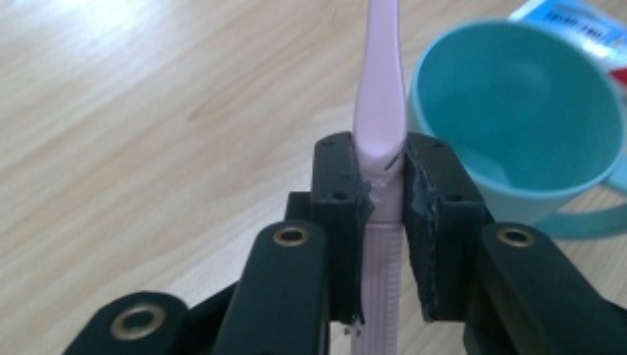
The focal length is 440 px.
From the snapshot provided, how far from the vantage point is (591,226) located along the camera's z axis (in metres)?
0.20

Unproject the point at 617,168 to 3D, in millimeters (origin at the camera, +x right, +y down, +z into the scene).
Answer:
(121, -4, 164)

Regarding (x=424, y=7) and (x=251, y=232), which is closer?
(x=251, y=232)

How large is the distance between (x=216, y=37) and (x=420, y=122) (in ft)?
0.65

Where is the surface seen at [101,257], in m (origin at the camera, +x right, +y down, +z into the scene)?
(-0.114, 0.043, 0.248)

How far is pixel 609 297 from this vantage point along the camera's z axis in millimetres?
231

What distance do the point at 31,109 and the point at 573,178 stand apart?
315 mm

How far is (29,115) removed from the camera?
28.8cm

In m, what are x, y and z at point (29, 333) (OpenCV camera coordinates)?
(-0.142, 0.079, 0.232)

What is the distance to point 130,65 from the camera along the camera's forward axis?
30.4 centimetres

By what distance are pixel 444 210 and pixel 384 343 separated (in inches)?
1.85

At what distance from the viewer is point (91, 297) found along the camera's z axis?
239mm

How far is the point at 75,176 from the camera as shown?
269mm

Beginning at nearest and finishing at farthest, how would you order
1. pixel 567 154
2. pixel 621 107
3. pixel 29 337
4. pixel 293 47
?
pixel 621 107
pixel 567 154
pixel 29 337
pixel 293 47

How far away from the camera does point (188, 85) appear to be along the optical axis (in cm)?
29.6

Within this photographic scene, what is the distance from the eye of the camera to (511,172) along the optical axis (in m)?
0.25

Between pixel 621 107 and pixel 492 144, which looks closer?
pixel 621 107

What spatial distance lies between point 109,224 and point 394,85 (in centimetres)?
21.7

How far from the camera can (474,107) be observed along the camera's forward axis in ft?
0.77

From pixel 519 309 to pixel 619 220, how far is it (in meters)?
0.17

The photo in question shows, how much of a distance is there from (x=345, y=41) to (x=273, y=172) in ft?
0.37

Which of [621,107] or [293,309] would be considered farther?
[621,107]

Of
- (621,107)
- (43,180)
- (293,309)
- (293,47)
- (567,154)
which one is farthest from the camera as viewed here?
(293,47)
